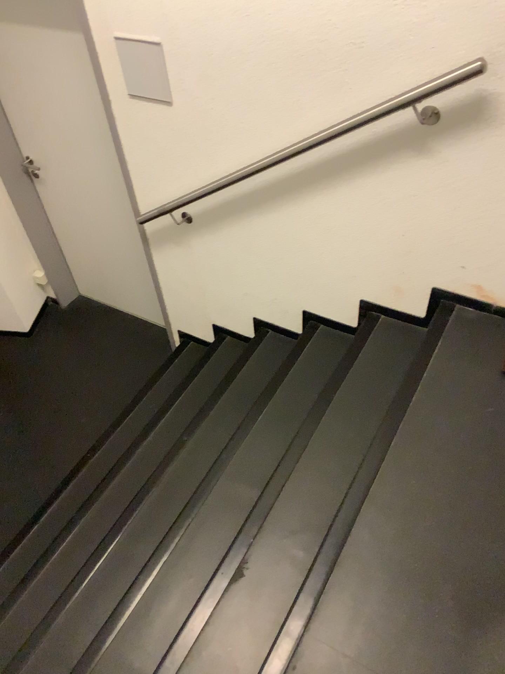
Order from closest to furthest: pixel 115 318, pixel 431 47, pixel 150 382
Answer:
pixel 431 47 → pixel 150 382 → pixel 115 318

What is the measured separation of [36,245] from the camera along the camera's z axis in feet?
11.1

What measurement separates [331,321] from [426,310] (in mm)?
463

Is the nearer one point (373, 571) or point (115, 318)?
point (373, 571)

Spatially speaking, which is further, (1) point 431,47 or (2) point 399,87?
(2) point 399,87

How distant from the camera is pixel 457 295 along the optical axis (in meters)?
2.02

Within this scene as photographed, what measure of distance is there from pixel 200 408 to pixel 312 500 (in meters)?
0.96

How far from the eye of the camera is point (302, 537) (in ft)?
5.48

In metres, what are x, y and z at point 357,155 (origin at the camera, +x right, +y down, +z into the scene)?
(0.35, -0.58, 1.85)

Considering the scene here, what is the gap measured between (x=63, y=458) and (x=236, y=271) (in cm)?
133

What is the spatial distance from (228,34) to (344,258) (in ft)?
2.91

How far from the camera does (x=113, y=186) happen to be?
2848 mm

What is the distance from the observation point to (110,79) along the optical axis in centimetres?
217

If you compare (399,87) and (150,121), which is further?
(150,121)

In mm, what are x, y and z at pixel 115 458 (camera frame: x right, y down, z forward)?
(-641, 605, 2637)

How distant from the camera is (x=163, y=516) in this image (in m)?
2.09

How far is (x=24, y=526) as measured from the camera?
2523 mm

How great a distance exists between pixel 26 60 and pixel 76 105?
301mm

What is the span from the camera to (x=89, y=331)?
357 cm

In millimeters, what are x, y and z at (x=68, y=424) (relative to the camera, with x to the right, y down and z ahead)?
(-1001, 513, 3053)

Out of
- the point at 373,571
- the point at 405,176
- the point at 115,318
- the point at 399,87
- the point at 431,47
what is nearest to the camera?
the point at 373,571

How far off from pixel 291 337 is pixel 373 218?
0.81 meters

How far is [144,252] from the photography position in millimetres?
2844
